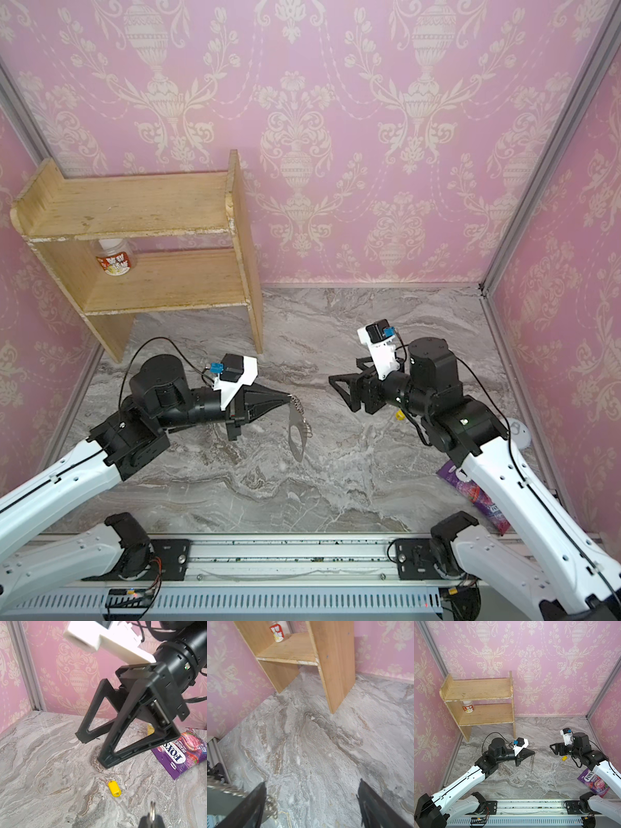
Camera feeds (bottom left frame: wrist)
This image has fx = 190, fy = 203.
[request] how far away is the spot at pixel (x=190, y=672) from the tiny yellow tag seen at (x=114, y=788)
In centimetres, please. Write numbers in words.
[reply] Thirty-seven centimetres
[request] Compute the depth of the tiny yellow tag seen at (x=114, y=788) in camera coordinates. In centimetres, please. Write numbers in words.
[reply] Fifty centimetres
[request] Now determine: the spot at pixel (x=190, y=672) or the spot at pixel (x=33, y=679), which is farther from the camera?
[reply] The spot at pixel (x=33, y=679)
